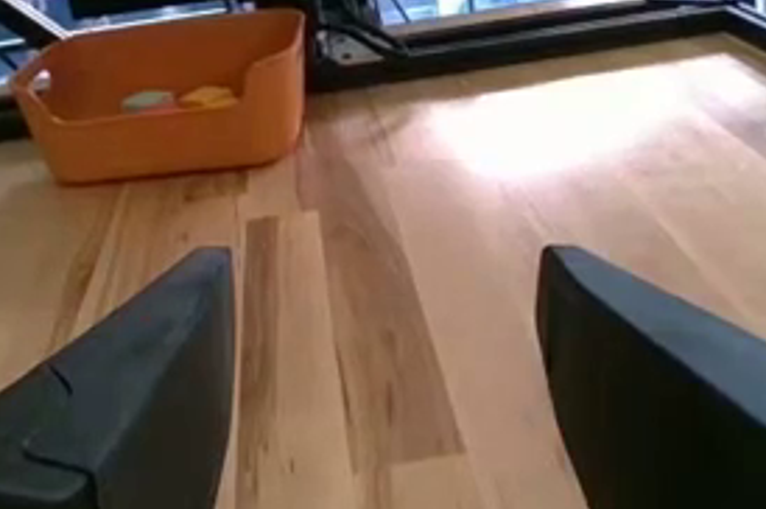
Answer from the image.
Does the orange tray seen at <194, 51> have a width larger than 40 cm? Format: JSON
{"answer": false}

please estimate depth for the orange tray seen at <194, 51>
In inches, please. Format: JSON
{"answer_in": 28.3}

